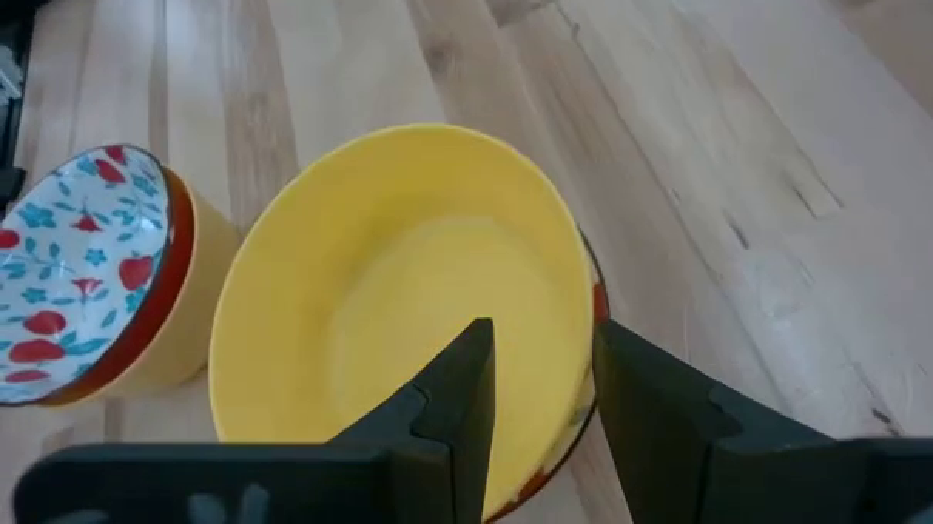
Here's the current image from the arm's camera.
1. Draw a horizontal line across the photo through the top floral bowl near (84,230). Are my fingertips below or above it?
below
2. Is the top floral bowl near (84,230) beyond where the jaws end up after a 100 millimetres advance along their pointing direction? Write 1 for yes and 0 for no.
1
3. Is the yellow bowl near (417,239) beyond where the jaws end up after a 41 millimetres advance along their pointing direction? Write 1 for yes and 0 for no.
1
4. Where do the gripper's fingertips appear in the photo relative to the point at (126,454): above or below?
above
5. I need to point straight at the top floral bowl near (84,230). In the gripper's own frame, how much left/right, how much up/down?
9.0 inches left; 1.0 inches down
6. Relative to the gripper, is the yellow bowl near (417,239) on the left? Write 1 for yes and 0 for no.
1
